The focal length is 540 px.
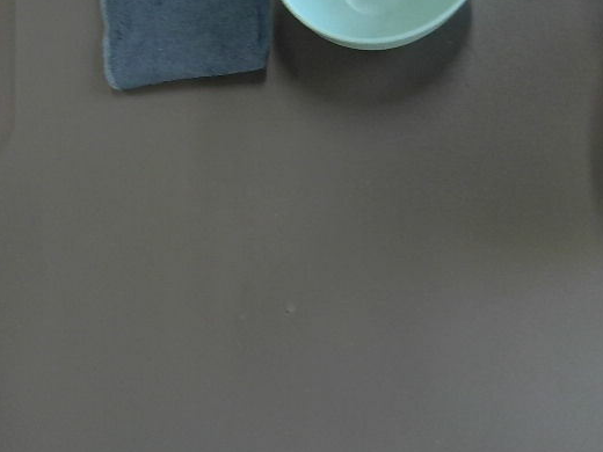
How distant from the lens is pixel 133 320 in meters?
0.392

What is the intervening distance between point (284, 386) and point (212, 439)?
0.066 metres

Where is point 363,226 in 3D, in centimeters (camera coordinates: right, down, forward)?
(4.2, 0.0, 36.4)

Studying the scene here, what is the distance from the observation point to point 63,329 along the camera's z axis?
402 mm

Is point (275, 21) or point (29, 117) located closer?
point (275, 21)

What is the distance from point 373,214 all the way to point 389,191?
0.73 inches

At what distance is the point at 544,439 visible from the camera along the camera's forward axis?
13.34 inches

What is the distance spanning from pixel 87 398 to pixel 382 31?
334 millimetres

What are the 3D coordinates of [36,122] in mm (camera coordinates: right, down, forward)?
(-210, -82, 415)

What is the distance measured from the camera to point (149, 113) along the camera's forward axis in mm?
397

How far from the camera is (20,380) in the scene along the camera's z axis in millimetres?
407

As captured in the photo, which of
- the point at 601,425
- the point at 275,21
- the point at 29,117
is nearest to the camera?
the point at 601,425

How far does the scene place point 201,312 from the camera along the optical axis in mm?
382

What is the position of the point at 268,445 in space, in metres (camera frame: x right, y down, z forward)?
(-0.023, 0.151, 0.369)

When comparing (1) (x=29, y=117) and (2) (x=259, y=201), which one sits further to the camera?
(1) (x=29, y=117)

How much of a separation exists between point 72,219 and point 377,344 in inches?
9.67

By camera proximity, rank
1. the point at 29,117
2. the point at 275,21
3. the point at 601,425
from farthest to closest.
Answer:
the point at 29,117
the point at 275,21
the point at 601,425

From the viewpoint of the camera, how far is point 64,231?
406 millimetres

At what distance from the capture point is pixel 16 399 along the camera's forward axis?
15.99 inches

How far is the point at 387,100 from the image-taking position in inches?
14.39

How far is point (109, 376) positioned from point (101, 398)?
0.018 metres

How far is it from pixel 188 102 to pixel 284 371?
206 millimetres
